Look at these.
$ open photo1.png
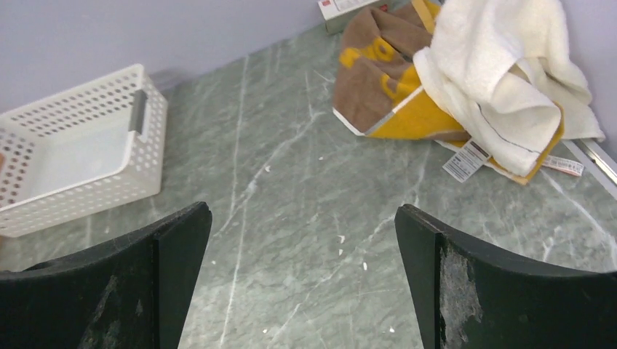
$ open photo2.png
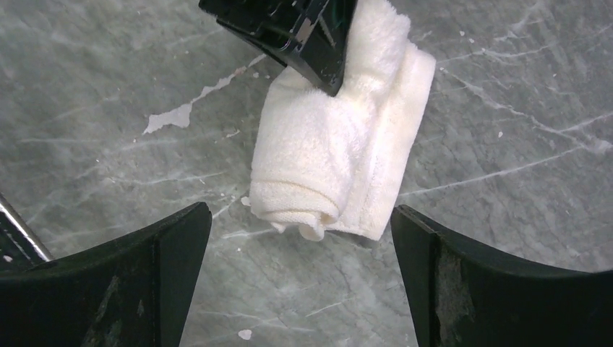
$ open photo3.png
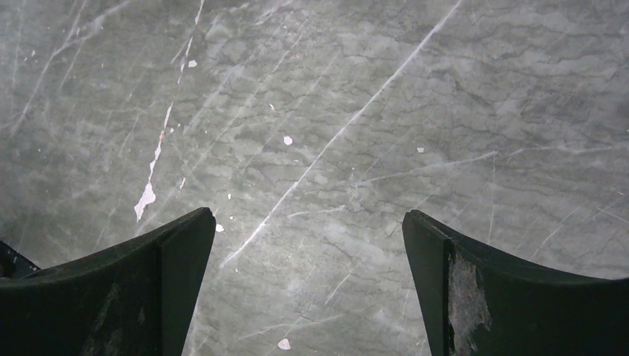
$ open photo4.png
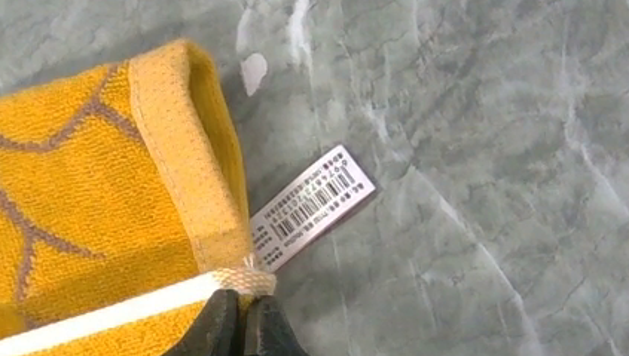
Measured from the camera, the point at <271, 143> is 0.177 meters away.
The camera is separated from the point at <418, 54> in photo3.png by 0.218 meters.
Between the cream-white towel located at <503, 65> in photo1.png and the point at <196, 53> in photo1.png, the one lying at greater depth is the point at <196, 53> in photo1.png.
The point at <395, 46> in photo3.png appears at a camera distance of 0.222 meters.
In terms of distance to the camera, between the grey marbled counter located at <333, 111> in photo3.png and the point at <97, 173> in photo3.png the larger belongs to the point at <97, 173> in photo3.png.
